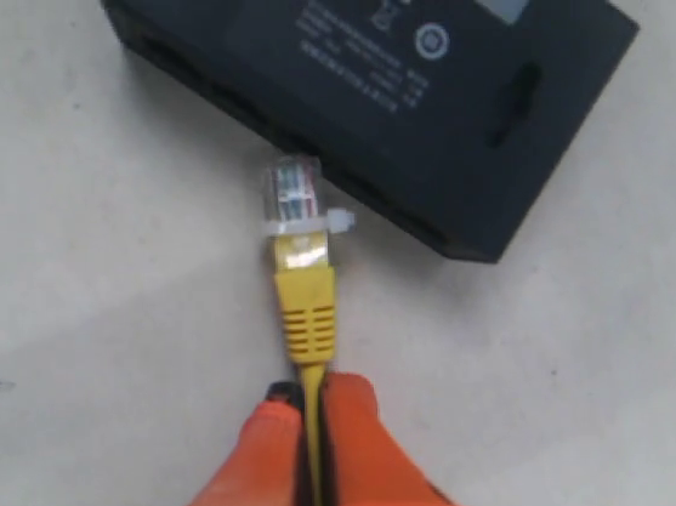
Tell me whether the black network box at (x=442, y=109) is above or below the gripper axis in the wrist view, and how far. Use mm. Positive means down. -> -63
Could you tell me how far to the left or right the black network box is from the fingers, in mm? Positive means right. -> 22
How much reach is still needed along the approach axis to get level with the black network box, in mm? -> 5
